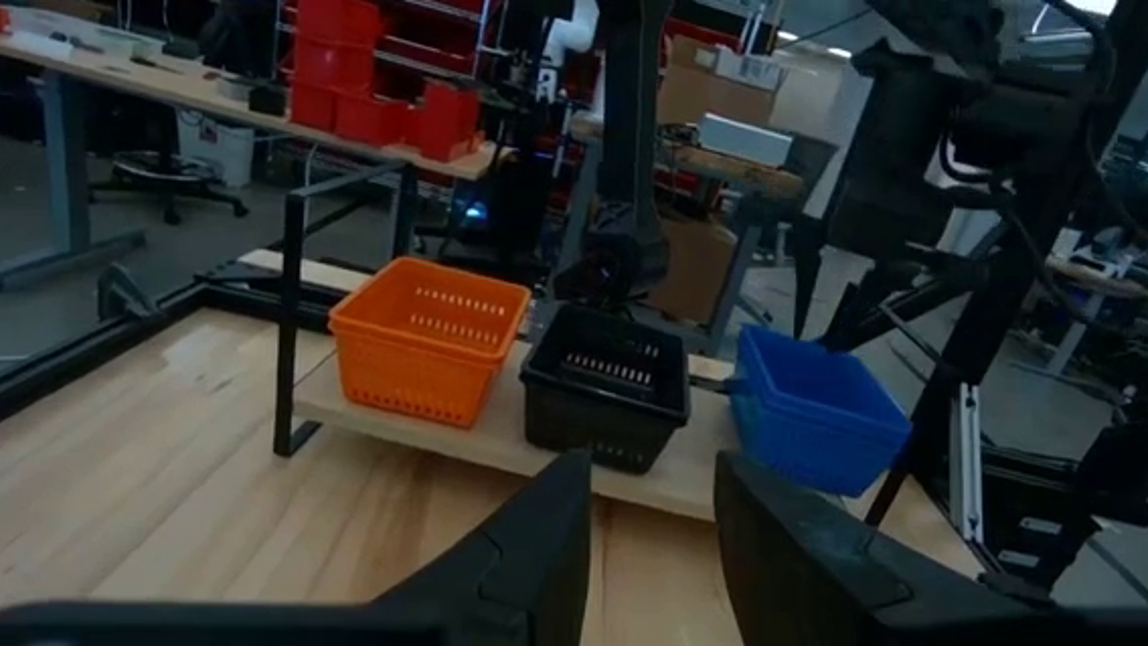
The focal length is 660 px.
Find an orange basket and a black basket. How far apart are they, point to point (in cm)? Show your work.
Orange basket: at (393, 333), depth ≈ 40.7 cm
Black basket: at (606, 367), depth ≈ 56.1 cm
Difference across the image ≈ 13.4 cm
Depth difference = 56.1 − 40.7 = 15.4 cm
Straight-line distance = √(difference across the image² + depth difference²) = √(13.4² + 15.4²) = 20.4 cm
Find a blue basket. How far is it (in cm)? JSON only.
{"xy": [823, 422], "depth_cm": 45.2}
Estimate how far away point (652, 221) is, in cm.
59.5
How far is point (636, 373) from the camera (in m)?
0.56
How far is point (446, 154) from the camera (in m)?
2.03
